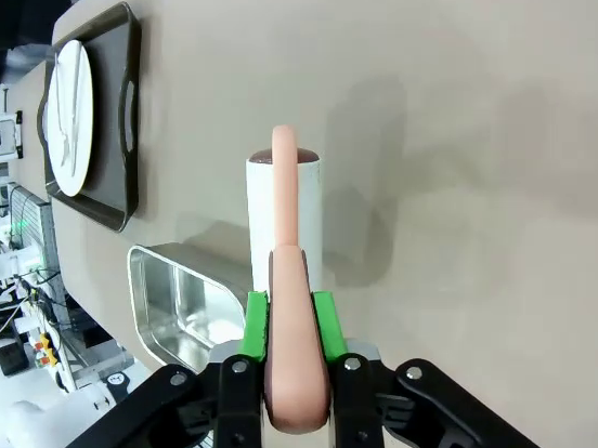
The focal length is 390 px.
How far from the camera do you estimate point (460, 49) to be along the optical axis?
19.9 cm

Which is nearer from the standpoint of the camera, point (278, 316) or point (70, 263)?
point (278, 316)

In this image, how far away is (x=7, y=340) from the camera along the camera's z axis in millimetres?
3638

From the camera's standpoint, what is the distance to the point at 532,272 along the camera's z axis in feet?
0.646

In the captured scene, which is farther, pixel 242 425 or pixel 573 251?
pixel 573 251

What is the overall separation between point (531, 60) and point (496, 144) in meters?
0.053

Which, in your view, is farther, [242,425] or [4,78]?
[4,78]

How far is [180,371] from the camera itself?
10.4cm

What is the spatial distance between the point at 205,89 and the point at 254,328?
11.02 inches

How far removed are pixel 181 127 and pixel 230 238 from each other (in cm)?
12.6

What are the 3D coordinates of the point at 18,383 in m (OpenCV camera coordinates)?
(-2.877, 1.653, 3.063)

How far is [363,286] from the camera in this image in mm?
274

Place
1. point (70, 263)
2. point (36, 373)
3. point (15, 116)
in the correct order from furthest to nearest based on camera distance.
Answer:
point (36, 373) → point (15, 116) → point (70, 263)

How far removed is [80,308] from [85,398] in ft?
4.321

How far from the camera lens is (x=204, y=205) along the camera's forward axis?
0.374 meters

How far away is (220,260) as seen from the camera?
363mm

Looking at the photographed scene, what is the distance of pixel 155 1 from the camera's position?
378 millimetres

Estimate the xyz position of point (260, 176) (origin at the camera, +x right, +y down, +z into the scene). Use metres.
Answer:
(-0.020, -0.024, 0.200)

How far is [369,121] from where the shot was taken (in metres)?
0.247

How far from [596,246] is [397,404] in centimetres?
15.7

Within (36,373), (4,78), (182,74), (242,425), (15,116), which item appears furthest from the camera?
(36,373)

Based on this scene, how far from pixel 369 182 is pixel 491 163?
8.2cm

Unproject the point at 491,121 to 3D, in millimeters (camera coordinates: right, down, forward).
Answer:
(109, -58, 198)
